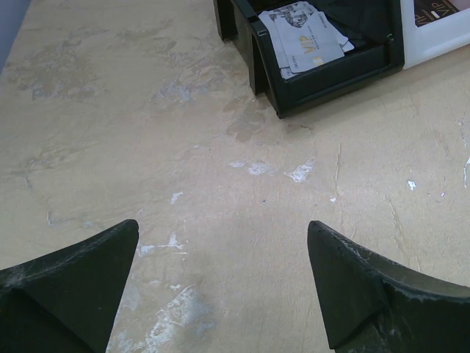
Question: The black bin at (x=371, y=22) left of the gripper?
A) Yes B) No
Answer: B

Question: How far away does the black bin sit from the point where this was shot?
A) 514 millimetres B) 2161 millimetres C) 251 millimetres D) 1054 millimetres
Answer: C

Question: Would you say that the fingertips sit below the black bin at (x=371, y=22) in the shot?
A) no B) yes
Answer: B

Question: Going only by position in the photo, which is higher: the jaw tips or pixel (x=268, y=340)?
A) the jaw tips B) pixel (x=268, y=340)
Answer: A

